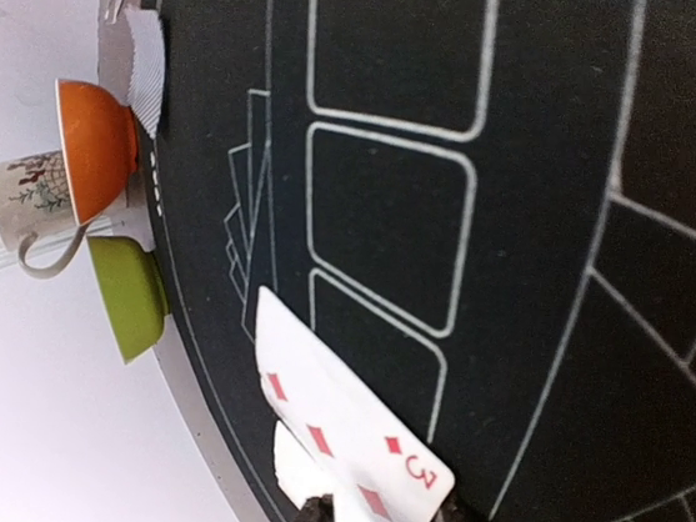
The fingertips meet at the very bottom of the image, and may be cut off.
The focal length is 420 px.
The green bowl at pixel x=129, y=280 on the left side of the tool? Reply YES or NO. YES.
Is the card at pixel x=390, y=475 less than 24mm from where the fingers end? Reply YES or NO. YES.
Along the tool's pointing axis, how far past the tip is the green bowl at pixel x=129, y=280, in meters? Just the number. 0.189
